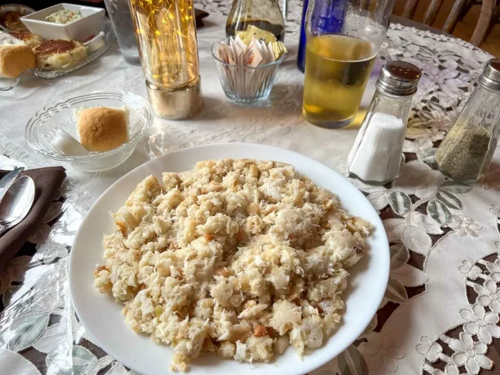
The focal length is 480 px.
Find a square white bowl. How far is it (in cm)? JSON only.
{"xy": [66, 29], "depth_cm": 55.9}
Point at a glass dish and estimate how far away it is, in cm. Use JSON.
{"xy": [68, 124], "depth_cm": 47.0}
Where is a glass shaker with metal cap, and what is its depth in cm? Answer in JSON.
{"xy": [384, 125], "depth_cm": 41.2}
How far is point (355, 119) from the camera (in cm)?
50.1
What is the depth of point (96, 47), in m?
0.58
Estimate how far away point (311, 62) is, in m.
0.46
